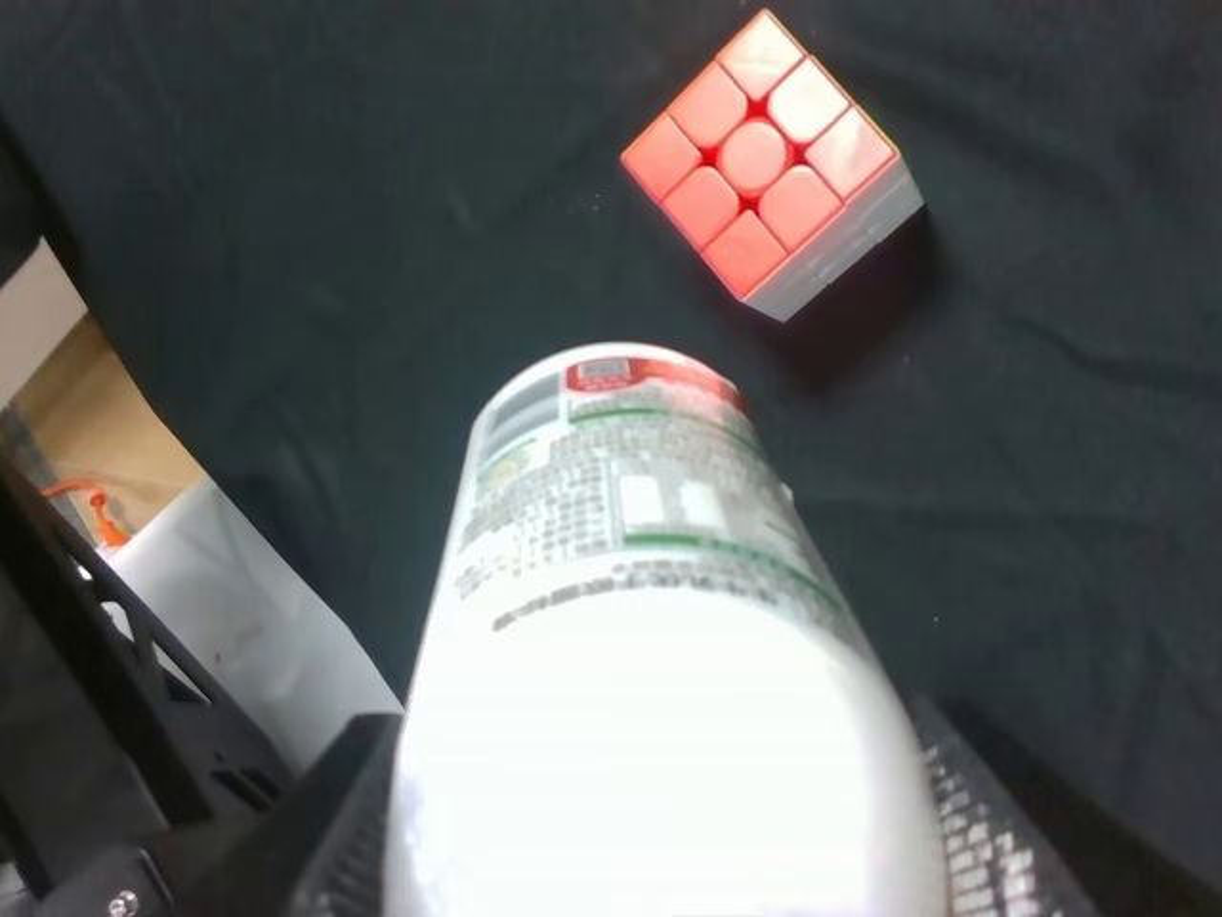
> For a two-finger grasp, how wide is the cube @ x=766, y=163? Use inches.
2.9 in.
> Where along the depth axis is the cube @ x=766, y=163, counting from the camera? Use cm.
31.3 cm.
